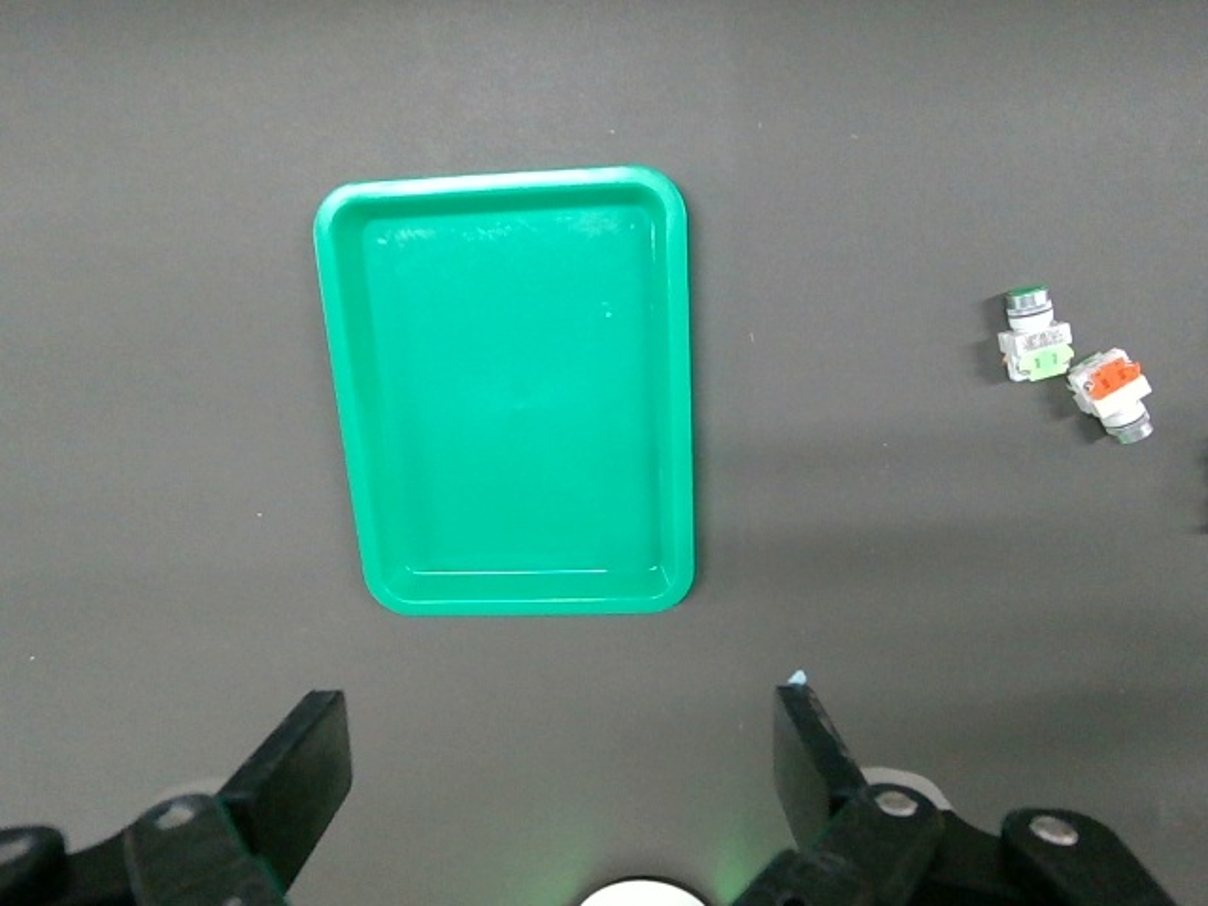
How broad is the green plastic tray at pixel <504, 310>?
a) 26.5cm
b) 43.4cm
a) 26.5cm
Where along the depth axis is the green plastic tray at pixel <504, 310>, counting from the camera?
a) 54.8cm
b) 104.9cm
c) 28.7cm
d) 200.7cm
a) 54.8cm
